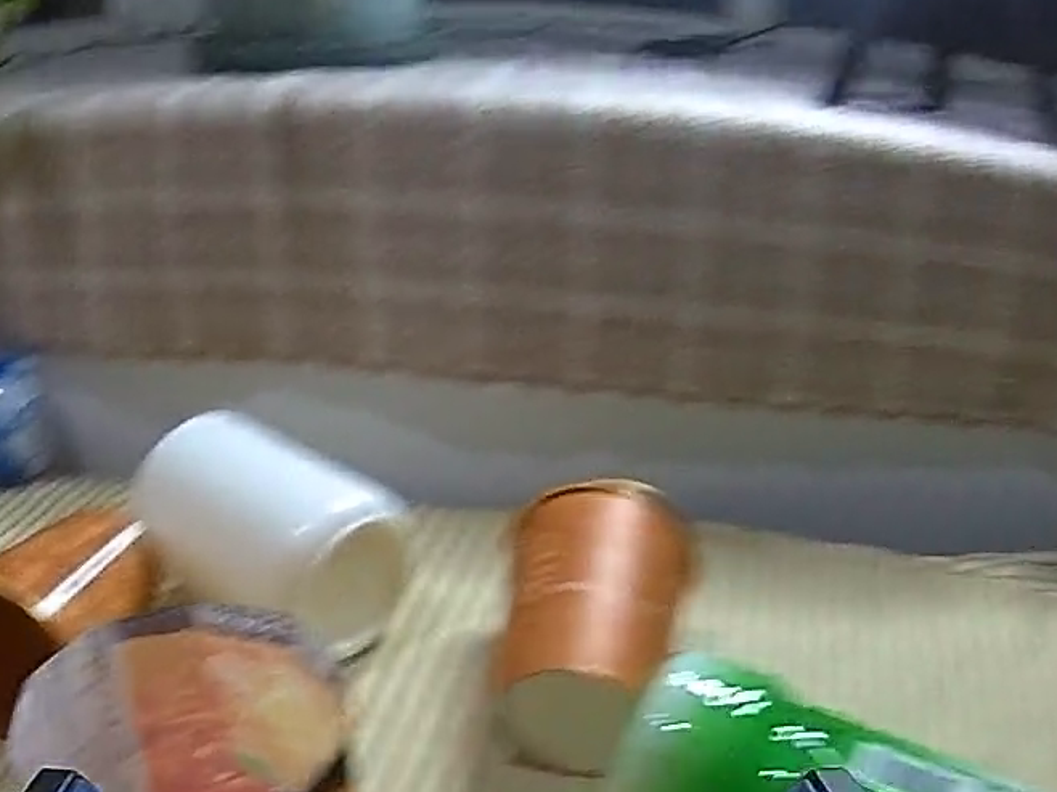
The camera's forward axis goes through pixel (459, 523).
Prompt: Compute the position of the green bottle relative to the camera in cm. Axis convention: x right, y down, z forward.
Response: (7.3, 6.1, 25.4)

